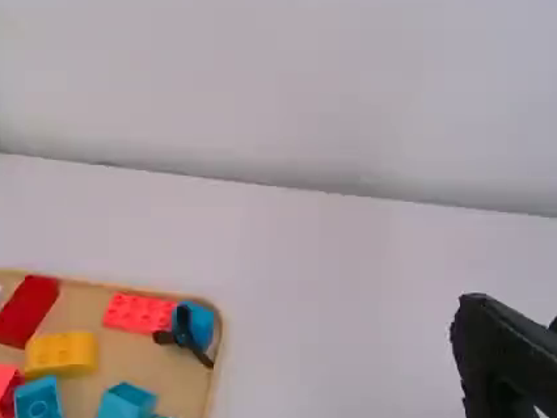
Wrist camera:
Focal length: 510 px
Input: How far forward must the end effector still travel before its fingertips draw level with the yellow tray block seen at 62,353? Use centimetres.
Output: 22.9 centimetres
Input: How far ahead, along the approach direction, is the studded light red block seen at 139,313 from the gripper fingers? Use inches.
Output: 10.8 inches
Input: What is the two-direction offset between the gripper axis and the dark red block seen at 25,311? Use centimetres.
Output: 16.1 centimetres to the left and 27.0 centimetres down
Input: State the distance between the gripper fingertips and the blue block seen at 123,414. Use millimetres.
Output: 322 millimetres
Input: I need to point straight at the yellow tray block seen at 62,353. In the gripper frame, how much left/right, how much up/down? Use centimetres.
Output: 11.7 centimetres to the left and 27.1 centimetres down
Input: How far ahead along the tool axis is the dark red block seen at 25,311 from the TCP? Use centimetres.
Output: 27.4 centimetres
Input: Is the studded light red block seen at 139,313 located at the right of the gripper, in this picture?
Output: no
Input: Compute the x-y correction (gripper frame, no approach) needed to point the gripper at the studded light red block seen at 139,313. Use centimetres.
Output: 5.8 centimetres to the left and 27.1 centimetres down
